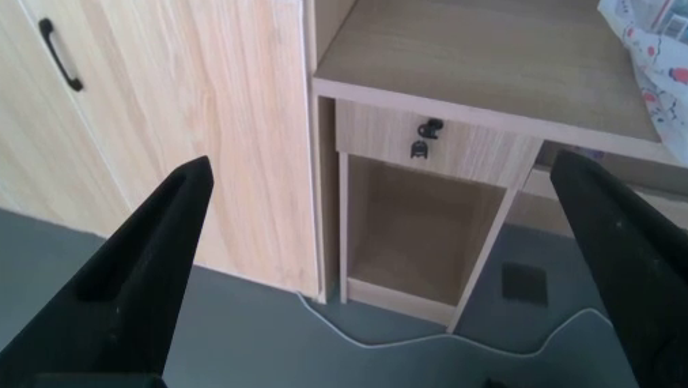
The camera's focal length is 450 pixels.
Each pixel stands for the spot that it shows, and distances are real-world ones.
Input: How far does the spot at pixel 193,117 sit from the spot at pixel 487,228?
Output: My estimate is 19.7 inches.
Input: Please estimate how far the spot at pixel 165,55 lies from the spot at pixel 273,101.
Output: approx 6.3 inches
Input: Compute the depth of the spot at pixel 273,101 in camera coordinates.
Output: Depth: 23.9 inches.
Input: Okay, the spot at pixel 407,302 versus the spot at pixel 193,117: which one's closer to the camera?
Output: Should be the spot at pixel 193,117.
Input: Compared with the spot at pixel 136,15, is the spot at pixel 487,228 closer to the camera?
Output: nope
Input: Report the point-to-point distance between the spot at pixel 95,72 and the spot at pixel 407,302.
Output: Just about 28.3 inches.
